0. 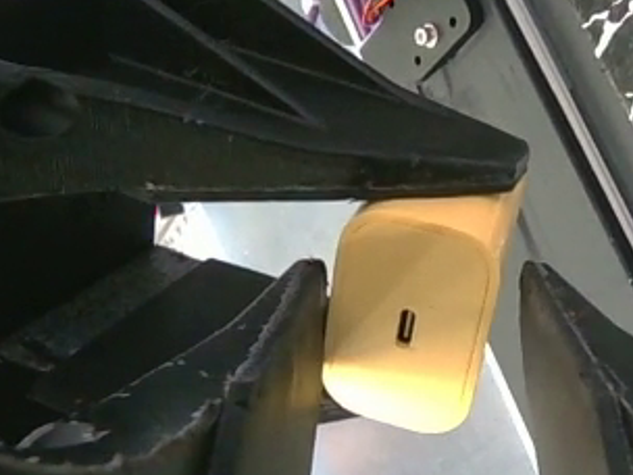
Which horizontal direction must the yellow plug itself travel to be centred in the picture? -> left
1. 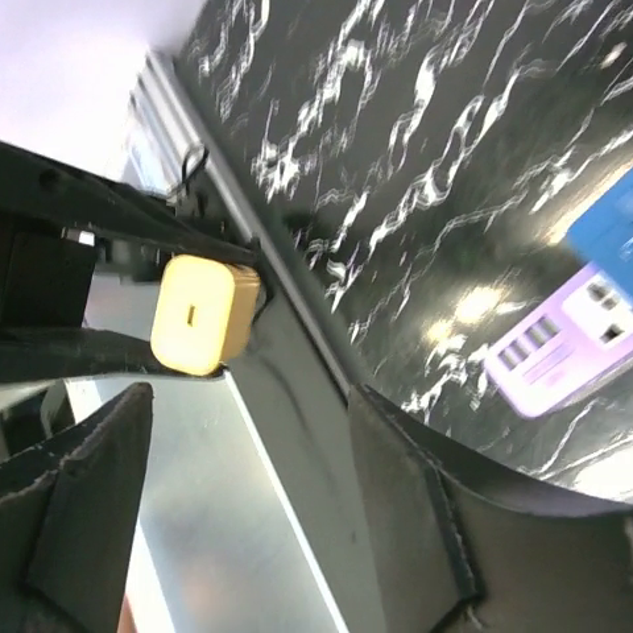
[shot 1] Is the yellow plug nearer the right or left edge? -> left
